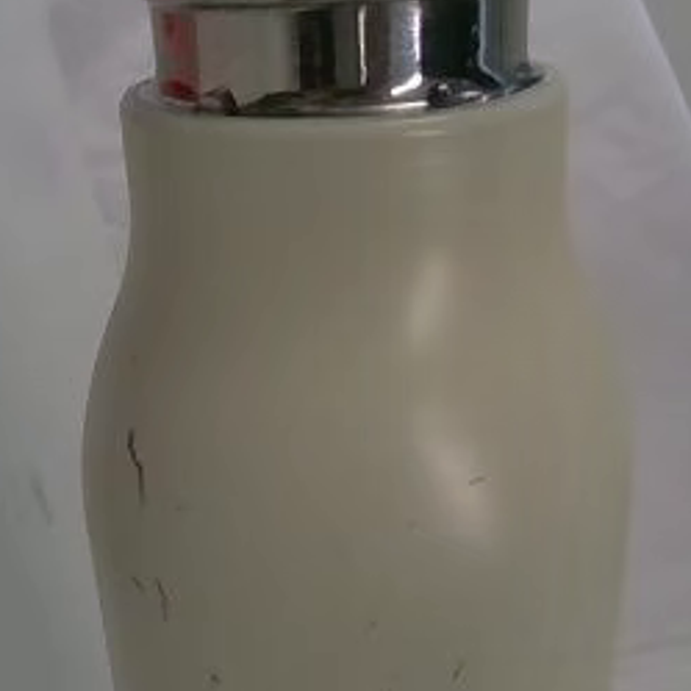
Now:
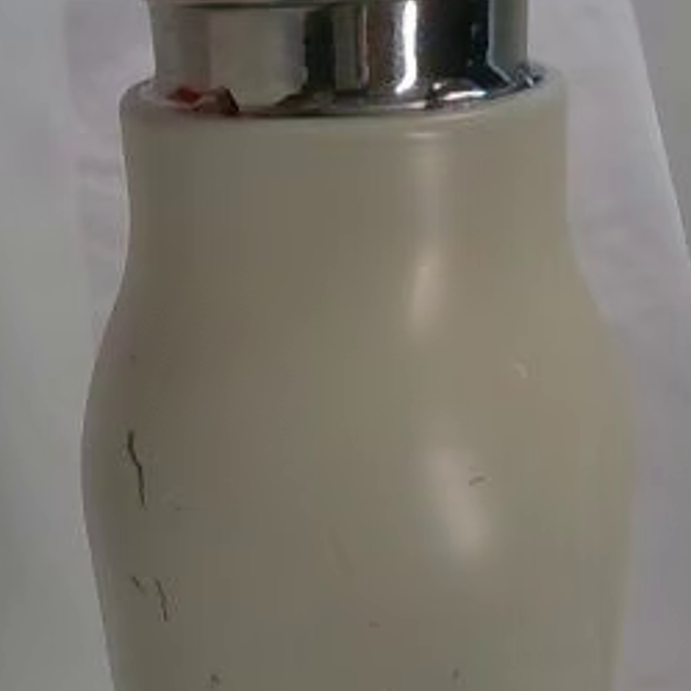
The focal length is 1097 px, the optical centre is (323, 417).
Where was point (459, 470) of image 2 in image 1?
moved
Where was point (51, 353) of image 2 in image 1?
[90, 335]
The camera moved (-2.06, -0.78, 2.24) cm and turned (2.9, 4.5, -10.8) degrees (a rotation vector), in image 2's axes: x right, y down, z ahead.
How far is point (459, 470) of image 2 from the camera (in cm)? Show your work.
Same point in image 1: it moved, so can't triangulate
Depth ≈ 11.0 cm
